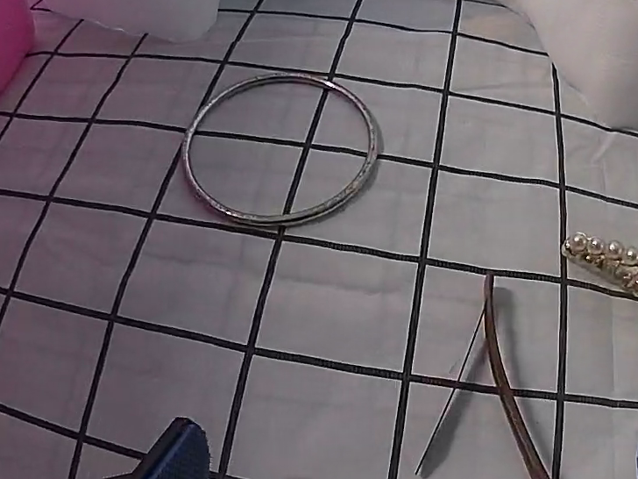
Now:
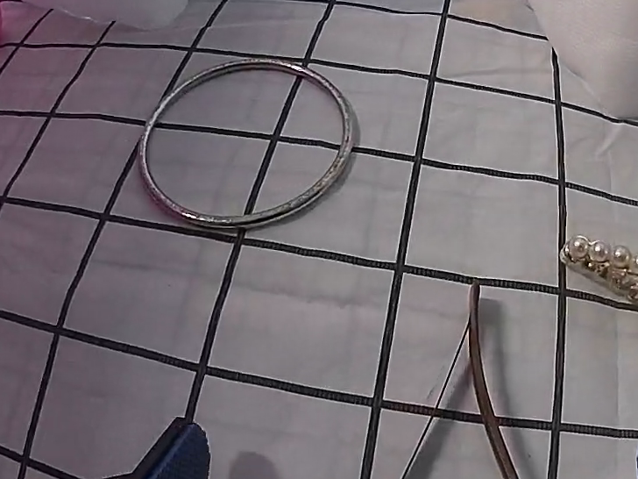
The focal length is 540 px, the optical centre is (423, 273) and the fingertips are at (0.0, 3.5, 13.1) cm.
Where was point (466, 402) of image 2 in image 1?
[483, 376]
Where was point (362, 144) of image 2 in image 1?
[386, 151]
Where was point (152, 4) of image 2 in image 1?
[183, 18]
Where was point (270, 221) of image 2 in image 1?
[307, 220]
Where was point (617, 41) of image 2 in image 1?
[611, 60]
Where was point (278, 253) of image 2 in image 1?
[315, 248]
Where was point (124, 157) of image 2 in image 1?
[167, 161]
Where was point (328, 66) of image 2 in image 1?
[351, 80]
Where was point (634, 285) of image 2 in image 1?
[626, 275]
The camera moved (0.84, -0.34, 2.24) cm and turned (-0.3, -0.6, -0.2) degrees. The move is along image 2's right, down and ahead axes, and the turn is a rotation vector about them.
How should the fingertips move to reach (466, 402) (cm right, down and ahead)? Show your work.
In image 1: (483, 376)
Lens distortion: small
Without the rotation = (483, 376) rotated by (0.3, 0.6, 0.2) degrees = (488, 373)
Shift in y = 373 - 402 = -29 px
Pixels from centre = 373 - 273 = 100 px
Depth = (focal length * move down - pixels from centre * move ahead) / shift = (540 * (-0.34) - 100 * 2.24) / (-29) = (-183.6 - 224) / (-29) = -407.6 / (-29) = 14.1 cm
Right of the camera = (x - centre x) * depth / focal length = (466 - 423) * 14.1 / 540 = 1.1 cm
Down from the camera = (y - centre y) * depth / focal length = (402 - 273) * 14.1 / 540 = 3.4 cm
Offset = (right, down, depth) - fingertips = (1.1, 3.4, 14.1) - (0.0, 3.5, 13.1) = (1.1, -0.1, 1.0) cm
Between the fingers? maybe
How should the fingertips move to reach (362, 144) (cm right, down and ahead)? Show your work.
In image 1: (386, 151)
Lens distortion: small
Without the rotation = (386, 151) rotated by (0.3, 0.6, 0.2) degrees = (392, 148)
Shift in x = 392 - 362 = 30 px
Pixels from centre = 392 - 423 = -31 px
Depth = (focal length * move right - pixels from centre * move ahead) / shift = (540 * 0.84 - (-31) * 2.24) / 30 = (453.6 - (-69.44)) / 30 = 523.04 / 30 = 17.4 cm
Right of the camera = (x - centre x) * depth / focal length = (362 - 423) * 17.4 / 540 = -2.0 cm
Down from the camera = (y - centre y) * depth / focal length = (144 - 273) * 17.4 / 540 = -4.2 cm
Offset = (right, down, depth) - fingertips = (-2.0, -4.2, 17.4) - (0.0, 3.5, 13.1) = (-2.0, -7.7, 4.3) cm
Between the fingers? no
